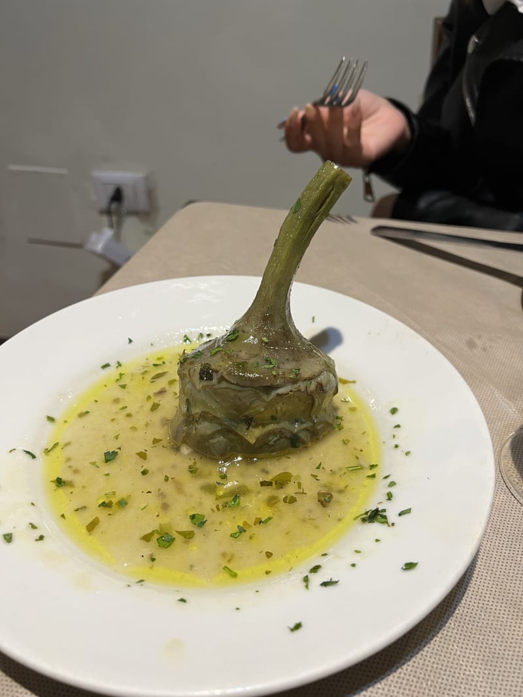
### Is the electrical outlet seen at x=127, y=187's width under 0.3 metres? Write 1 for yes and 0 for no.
1

